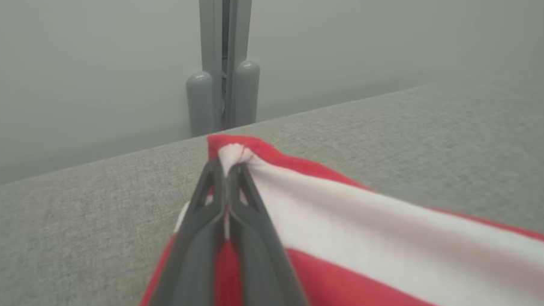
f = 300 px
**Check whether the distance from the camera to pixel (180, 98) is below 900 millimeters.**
Yes

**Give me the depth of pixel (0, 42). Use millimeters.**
243 millimeters

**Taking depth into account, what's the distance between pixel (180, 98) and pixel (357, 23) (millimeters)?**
282 millimeters

